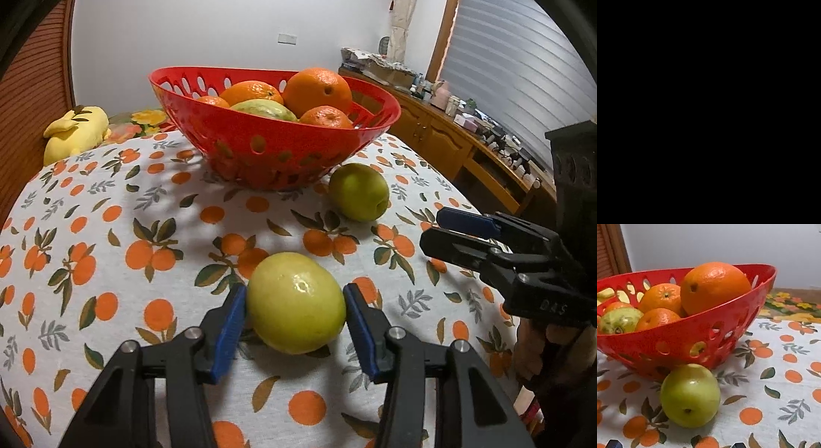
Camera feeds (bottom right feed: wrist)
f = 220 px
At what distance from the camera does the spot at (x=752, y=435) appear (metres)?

0.169 m

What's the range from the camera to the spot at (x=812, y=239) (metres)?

1.735 m

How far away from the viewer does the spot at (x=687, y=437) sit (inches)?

6.8 in

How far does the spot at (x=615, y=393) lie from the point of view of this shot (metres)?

0.231 m

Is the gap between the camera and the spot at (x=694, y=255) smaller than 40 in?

No

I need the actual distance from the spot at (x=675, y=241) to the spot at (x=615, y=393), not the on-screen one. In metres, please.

2.104 m

